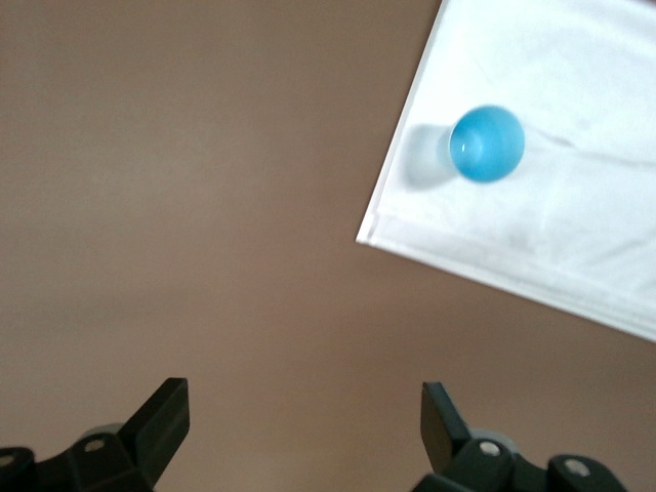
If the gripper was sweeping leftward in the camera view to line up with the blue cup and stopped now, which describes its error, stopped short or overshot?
overshot
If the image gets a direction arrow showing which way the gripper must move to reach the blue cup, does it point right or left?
right
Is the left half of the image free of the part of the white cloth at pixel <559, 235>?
yes
